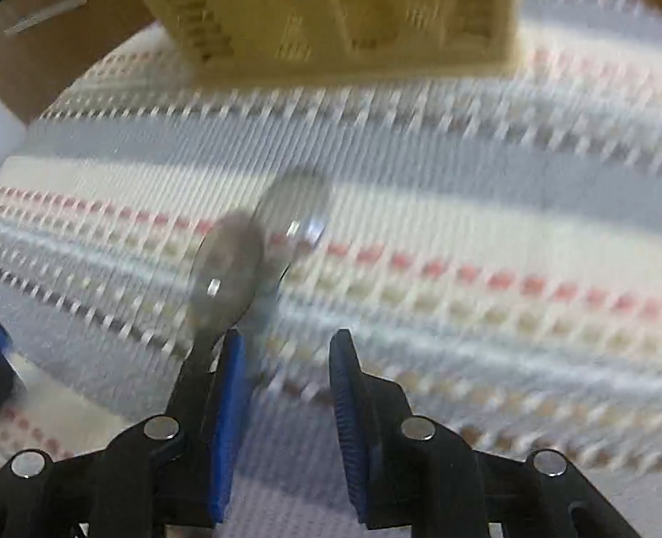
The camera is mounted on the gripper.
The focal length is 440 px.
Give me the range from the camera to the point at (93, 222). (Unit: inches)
8.8
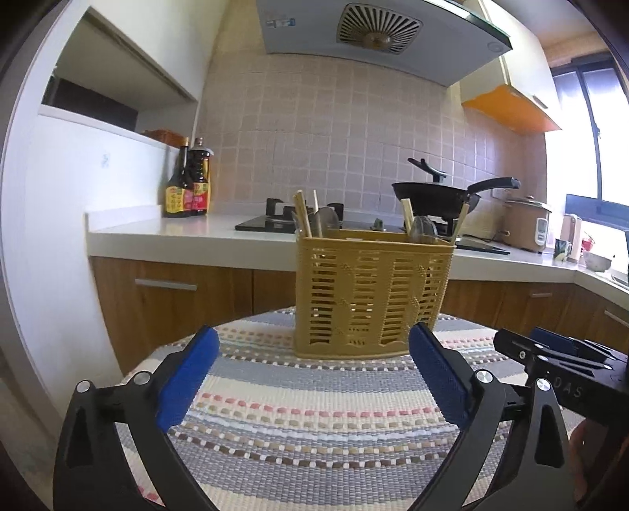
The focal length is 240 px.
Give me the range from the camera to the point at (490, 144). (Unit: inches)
37.1
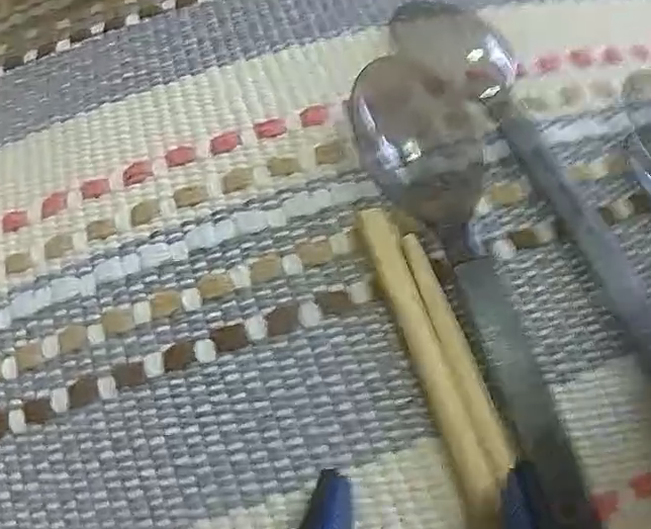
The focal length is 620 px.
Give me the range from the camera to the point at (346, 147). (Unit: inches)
6.8
